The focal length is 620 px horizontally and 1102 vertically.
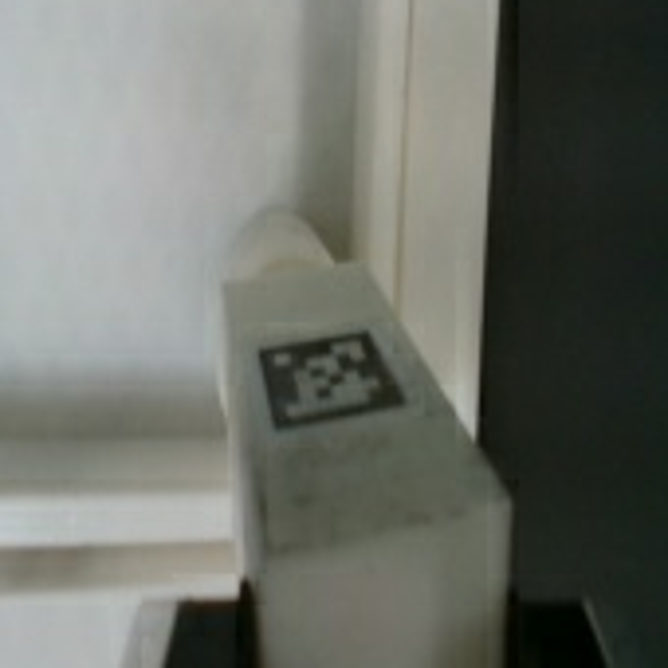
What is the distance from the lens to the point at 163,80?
15.4cm

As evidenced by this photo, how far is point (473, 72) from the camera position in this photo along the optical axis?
0.459 ft

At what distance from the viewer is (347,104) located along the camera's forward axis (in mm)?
162

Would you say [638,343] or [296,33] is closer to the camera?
[296,33]

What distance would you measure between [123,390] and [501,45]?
0.114 meters

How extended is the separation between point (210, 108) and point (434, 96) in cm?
5.7

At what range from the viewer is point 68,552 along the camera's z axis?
0.138 meters

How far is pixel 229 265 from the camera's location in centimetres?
15.9

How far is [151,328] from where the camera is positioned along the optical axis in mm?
160

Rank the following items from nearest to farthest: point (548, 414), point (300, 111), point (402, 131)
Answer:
1. point (402, 131)
2. point (300, 111)
3. point (548, 414)

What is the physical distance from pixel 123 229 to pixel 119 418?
0.027 meters

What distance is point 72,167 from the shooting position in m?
0.153

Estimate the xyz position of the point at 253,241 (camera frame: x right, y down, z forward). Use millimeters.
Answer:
(-20, -13, 157)

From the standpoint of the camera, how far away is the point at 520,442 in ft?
0.604

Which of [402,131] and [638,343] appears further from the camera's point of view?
[638,343]

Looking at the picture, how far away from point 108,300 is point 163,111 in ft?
0.099

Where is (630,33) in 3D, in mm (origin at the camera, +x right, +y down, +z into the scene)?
(85, -48, 177)

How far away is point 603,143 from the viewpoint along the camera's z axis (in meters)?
0.179

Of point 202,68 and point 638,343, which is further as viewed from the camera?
point 638,343

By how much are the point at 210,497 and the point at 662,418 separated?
138mm

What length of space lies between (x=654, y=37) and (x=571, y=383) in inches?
2.39

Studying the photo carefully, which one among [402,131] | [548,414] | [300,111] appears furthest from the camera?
[548,414]

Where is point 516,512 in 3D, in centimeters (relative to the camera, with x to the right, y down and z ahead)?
(5.5, 3.0, 18.6)
